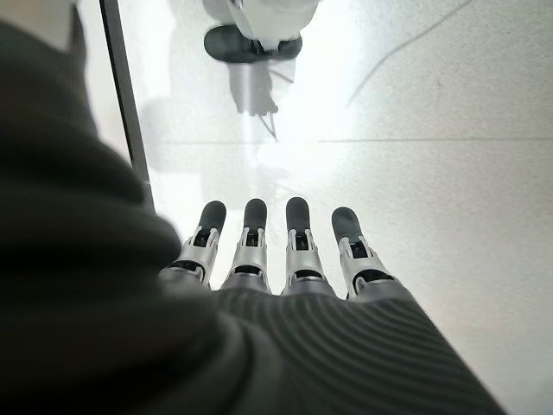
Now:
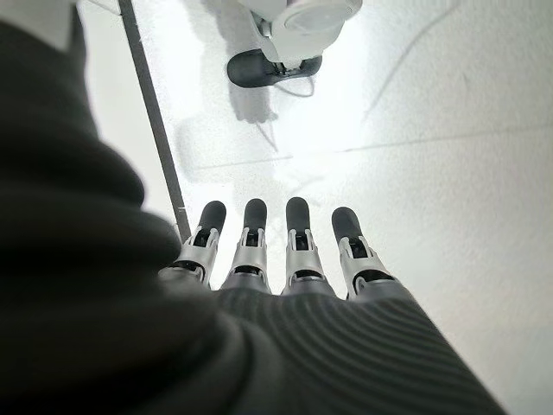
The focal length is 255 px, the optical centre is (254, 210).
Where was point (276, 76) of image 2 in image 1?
[253, 54]
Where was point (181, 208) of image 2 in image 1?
[147, 183]
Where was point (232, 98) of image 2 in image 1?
[207, 72]
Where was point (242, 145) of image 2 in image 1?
[214, 124]
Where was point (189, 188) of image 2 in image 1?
[156, 163]
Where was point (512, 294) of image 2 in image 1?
[460, 298]
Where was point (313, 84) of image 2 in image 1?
[292, 69]
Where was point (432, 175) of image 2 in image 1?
[397, 176]
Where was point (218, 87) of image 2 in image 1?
[193, 59]
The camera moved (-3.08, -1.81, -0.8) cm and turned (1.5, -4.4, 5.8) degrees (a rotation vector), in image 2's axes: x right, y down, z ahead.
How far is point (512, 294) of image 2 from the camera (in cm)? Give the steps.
In image 1: (460, 298)
Lens distortion: small
Corrected for the turn = (460, 298) rotated by (-1.5, 4.4, -5.8) degrees = (506, 288)
Parallax in x = 506 − 512 = -6 px, too small to triangulate
Estimated depth ≈ 54.5 cm
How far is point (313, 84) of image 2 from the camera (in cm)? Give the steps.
In image 1: (292, 69)
Lens distortion: small
Corrected for the turn = (292, 69) rotated by (-1.5, 4.4, -5.8) degrees = (297, 72)
Parallax in x = 297 − 313 = -16 px
Pixels from centre = 297 − 254 = 43 px
Depth = (focal length × move right − pixels from centre × move ahead) ÷ parallax = (255 × (-3.08) − 43 × (-0.8)) ÷ (-16) = (-785.4 − (-34.4)) ÷ (-16) = -751 ÷ (-16) = 46.9 cm
